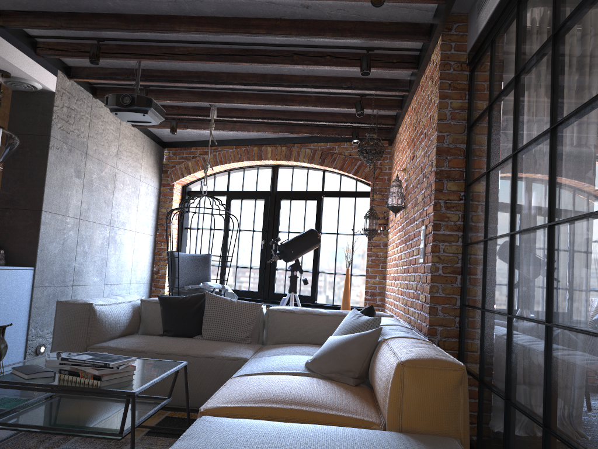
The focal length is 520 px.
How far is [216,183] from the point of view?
45.4 meters

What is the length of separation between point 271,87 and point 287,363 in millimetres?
2702

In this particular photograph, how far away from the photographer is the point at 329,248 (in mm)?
44916

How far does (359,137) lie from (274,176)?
150 cm

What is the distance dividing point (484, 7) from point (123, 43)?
112 inches

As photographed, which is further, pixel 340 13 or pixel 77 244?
pixel 77 244

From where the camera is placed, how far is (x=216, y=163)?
7.20 meters

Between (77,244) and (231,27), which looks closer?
(231,27)

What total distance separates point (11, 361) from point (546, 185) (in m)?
4.21

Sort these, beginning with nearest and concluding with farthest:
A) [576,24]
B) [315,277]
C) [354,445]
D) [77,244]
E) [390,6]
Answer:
1. [354,445]
2. [576,24]
3. [390,6]
4. [77,244]
5. [315,277]

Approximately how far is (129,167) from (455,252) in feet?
14.6

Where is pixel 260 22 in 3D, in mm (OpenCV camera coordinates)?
(-275, -1455, 3674)

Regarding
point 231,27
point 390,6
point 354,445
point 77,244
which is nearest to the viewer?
point 354,445

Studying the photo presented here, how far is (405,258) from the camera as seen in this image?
454 cm

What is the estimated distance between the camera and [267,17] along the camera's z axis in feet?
12.0

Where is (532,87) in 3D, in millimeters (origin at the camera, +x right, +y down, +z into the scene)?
(1019, -611, 2255)

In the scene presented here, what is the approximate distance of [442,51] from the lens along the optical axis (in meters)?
3.42

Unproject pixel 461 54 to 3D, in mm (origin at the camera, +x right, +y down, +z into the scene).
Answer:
(1069, -1138, 3405)

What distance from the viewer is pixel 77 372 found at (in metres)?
2.25

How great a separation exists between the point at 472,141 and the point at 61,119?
3644 millimetres

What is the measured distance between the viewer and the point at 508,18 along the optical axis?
2.65 metres

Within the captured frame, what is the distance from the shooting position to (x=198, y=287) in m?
5.44

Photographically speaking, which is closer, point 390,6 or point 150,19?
point 390,6
